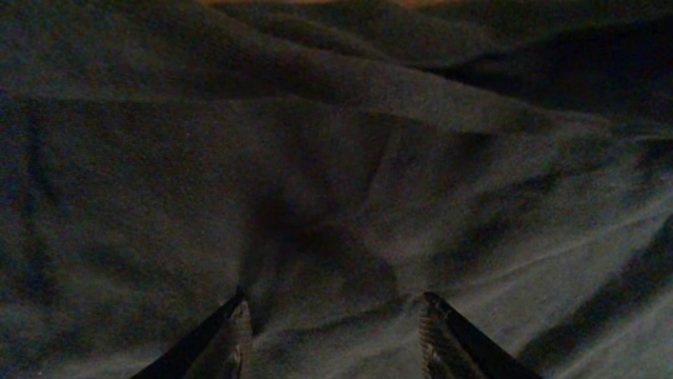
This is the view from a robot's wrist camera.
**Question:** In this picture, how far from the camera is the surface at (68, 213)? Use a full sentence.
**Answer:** Along the camera's viewing axis, the surface at (68, 213) is 8.1 cm out.

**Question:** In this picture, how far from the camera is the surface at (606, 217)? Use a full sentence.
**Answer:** Along the camera's viewing axis, the surface at (606, 217) is 11.2 cm out.

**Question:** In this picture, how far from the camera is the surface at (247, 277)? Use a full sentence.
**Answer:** Along the camera's viewing axis, the surface at (247, 277) is 9.5 cm out.

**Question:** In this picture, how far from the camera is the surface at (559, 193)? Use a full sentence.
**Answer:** Along the camera's viewing axis, the surface at (559, 193) is 10.7 cm out.

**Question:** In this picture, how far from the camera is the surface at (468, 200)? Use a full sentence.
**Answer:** Along the camera's viewing axis, the surface at (468, 200) is 10.2 cm out.

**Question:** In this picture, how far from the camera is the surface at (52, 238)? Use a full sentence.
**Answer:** Along the camera's viewing axis, the surface at (52, 238) is 8.2 cm out.

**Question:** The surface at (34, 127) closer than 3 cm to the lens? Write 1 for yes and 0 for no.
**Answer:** 0

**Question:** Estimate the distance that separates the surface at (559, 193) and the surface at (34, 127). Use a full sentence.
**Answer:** Measured point to point, the surface at (559, 193) and the surface at (34, 127) are 14.2 cm apart.

